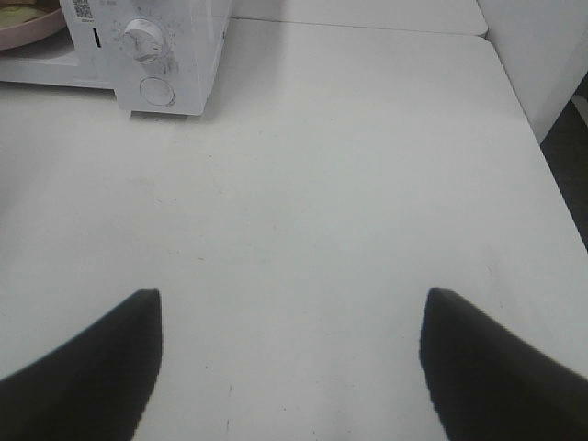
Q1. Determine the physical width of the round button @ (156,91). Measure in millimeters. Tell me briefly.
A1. It's about 35 millimetres across.

